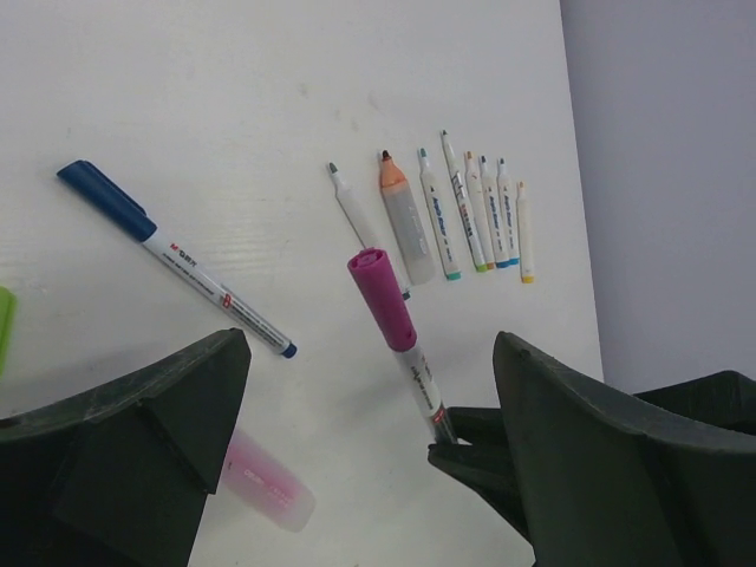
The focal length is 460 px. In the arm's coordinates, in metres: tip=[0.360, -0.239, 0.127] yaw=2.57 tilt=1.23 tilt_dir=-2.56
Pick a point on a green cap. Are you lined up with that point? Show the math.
Green cap: at (6, 298)
Spot straight below the gripper: (196, 342)
Offset right in the picture ≈ -0.077 m
Offset up in the picture ≈ 0.013 m
Picture right, in the arm's axes = (cos(yaw), sin(yaw)) = (cos(2.57), sin(2.57)) = (-0.841, 0.541)
Picture up, in the arm's axes = (-sin(yaw), cos(yaw)) = (-0.541, -0.841)
Move = offset right × picture right + offset up × picture up = -0.077 × (-0.841, 0.541) + 0.013 × (-0.541, -0.841) = (0.058, -0.053) m
New position = tip + move = (0.360, -0.239) + (0.058, -0.053) = (0.418, -0.292) m
Length of the move = √(0.058² + (-0.053)²) = 0.079 m
Lined up (within 0.02 m)? 0.079 ≥ 0.02, so no
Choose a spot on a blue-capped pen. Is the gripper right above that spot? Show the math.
Blue-capped pen: at (83, 176)
Spot straight below the gripper: (196, 342)
Offset right in the picture ≈ -0.058 m
Offset up in the picture ≈ 0.065 m
Picture right, in the arm's axes = (cos(yaw), sin(yaw)) = (cos(2.57), sin(2.57)) = (-0.841, 0.541)
Picture up, in the arm's axes = (-sin(yaw), cos(yaw)) = (-0.541, -0.841)
Move = offset right × picture right + offset up × picture up = -0.058 × (-0.841, 0.541) + 0.065 × (-0.541, -0.841) = (0.014, -0.086) m
New position = tip + move = (0.360, -0.239) + (0.014, -0.086) = (0.374, -0.325) m
Length of the move = √(0.014² + (-0.086)²) = 0.087 m
Lined up (within 0.02 m)? 0.087 ≥ 0.02, so no
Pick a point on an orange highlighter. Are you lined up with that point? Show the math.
Orange highlighter: at (395, 188)
Spot straight below the gripper: (196, 342)
Offset right in the picture ≈ 0.135 m
Offset up in the picture ≈ 0.114 m
Picture right, in the arm's axes = (cos(yaw), sin(yaw)) = (cos(2.57), sin(2.57)) = (-0.841, 0.541)
Picture up, in the arm's axes = (-sin(yaw), cos(yaw)) = (-0.541, -0.841)
Move = offset right × picture right + offset up × picture up = 0.135 × (-0.841, 0.541) + 0.114 × (-0.541, -0.841) = (-0.175, -0.023) m
New position = tip + move = (0.360, -0.239) + (-0.175, -0.023) = (0.185, -0.262) m
Length of the move = √((-0.175)² + (-0.023)²) = 0.177 m
Lined up (within 0.02 m)? 0.177 ≥ 0.02, so no
